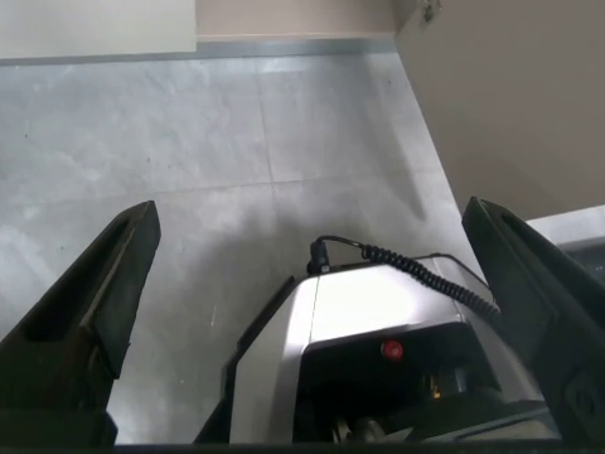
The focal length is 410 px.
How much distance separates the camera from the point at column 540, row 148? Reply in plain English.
The point at column 540, row 148 lies at roughly 22.0 inches from the camera.
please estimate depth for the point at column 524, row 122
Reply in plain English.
The point at column 524, row 122 has a depth from the camera of 22.7 inches.
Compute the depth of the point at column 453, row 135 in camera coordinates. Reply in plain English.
The distance between the lens and the point at column 453, row 135 is 28.1 inches.
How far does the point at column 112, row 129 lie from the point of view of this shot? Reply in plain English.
From the viewpoint of this photo, the point at column 112, row 129 is 30.0 inches away.
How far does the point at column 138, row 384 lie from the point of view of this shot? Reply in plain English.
Along the camera's viewing axis, the point at column 138, row 384 is 28.5 inches out.
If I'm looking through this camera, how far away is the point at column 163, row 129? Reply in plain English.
The camera's distance to the point at column 163, row 129 comes out to 30.9 inches.
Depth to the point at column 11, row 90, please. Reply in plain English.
The camera's distance to the point at column 11, row 90 comes out to 28.6 inches.
